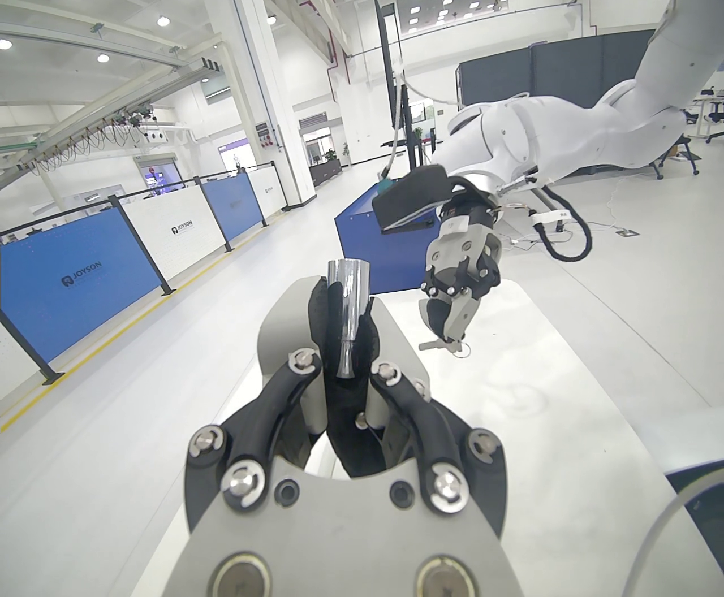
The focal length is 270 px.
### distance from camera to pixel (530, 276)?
1.79 m.

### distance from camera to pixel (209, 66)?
4.58 m.

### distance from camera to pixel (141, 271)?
3.10 m.

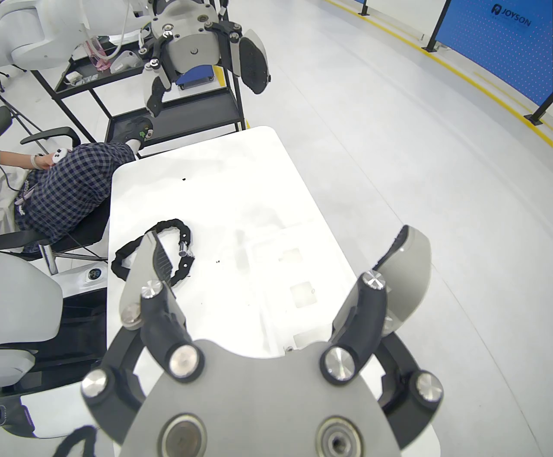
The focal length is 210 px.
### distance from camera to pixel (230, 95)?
1.26 m.

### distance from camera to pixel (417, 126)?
1.61 m.

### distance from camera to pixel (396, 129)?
1.61 m.

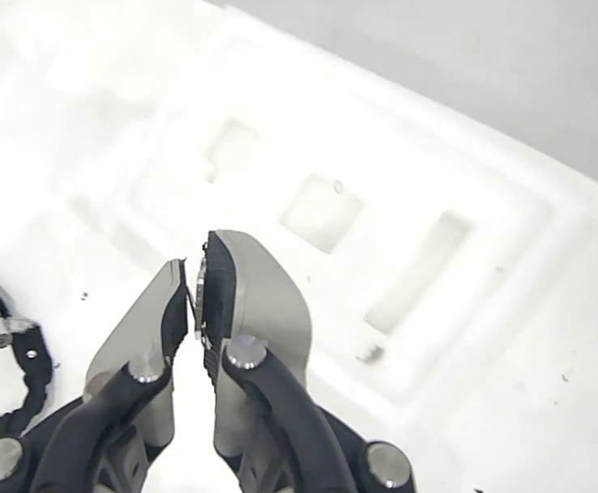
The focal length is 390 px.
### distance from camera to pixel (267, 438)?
0.08 m.

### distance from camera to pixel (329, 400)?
0.34 m.

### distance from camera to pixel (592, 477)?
0.32 m.

